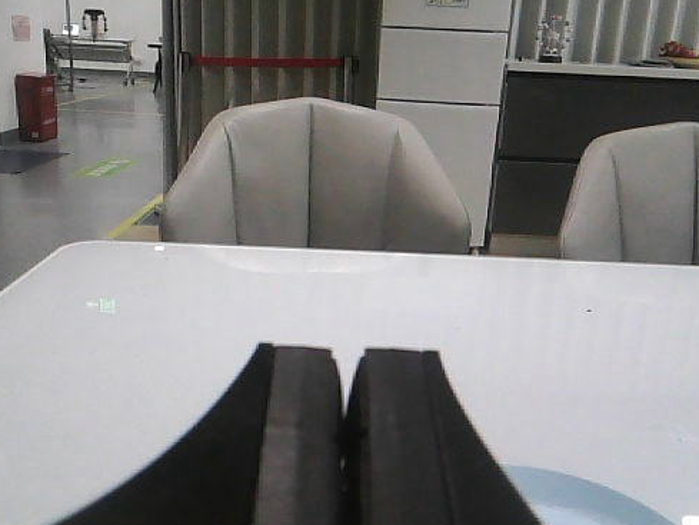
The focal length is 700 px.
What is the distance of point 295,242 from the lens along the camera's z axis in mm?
1187

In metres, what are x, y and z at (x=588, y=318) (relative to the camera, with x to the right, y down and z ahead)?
(0.254, 0.059, 0.750)

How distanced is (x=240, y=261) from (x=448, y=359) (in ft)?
1.15

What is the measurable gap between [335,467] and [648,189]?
1115mm

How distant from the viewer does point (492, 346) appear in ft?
2.18

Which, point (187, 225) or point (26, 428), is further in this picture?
point (187, 225)

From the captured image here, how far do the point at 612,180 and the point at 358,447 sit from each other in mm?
1081

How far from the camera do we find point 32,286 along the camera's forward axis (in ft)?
2.51

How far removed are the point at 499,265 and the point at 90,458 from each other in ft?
1.94

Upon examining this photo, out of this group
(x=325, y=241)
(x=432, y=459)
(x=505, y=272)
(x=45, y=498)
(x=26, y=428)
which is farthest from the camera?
(x=325, y=241)

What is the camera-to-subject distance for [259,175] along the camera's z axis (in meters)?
1.15

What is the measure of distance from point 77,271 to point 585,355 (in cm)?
56.6

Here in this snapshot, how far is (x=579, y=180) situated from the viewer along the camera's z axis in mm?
1089

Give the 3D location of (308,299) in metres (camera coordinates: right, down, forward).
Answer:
(-0.045, 0.040, 0.765)

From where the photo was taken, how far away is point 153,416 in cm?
51.8

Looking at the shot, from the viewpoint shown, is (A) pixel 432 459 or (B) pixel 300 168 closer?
(A) pixel 432 459

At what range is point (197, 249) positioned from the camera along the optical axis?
0.93 m

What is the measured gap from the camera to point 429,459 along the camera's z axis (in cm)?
8.6

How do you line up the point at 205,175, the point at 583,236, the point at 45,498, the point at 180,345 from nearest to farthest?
the point at 45,498 < the point at 180,345 < the point at 583,236 < the point at 205,175

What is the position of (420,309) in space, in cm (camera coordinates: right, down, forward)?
(7.7, 5.0, 75.1)

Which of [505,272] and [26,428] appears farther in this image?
[505,272]

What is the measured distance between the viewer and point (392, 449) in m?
0.09

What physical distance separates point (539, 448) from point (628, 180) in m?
0.70
